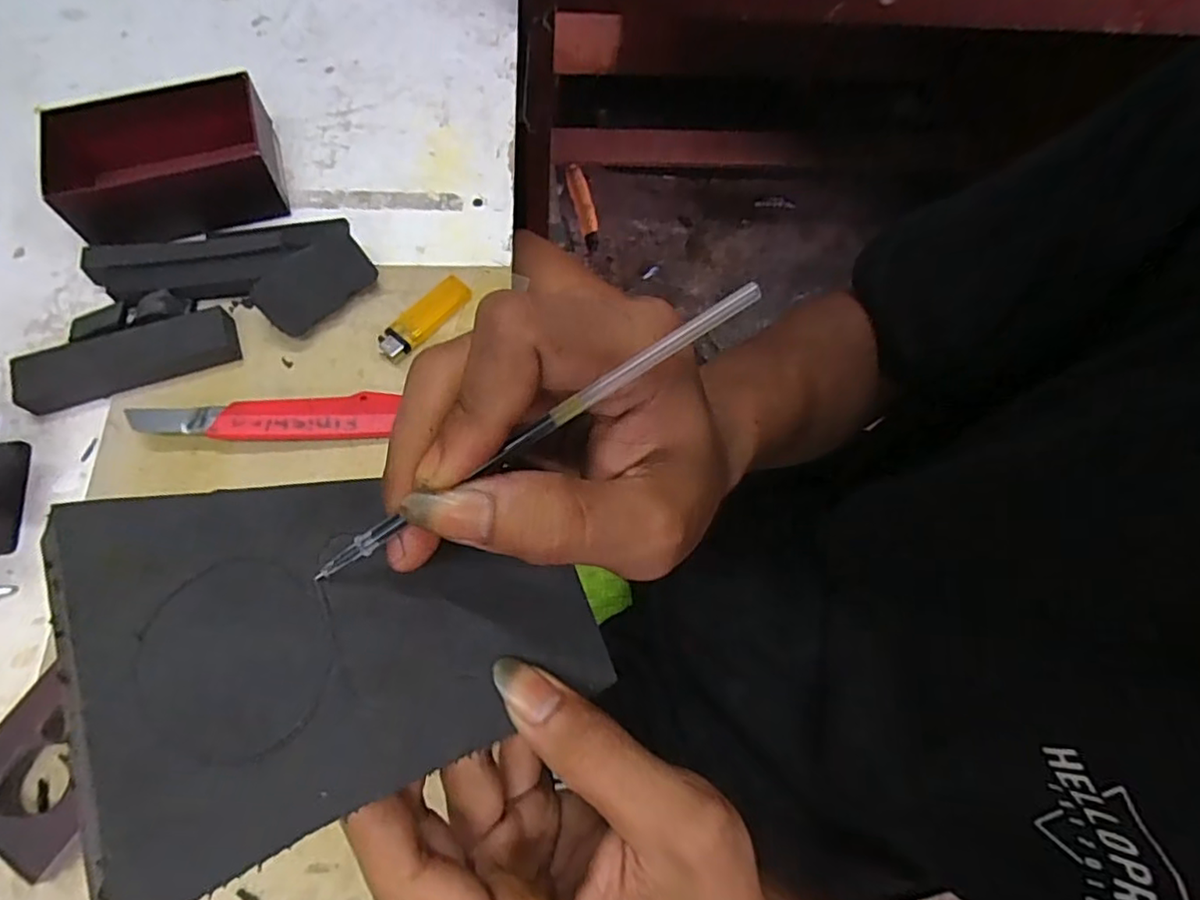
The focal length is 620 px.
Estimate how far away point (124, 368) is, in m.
0.44
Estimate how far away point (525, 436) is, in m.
0.15
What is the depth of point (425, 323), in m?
0.46
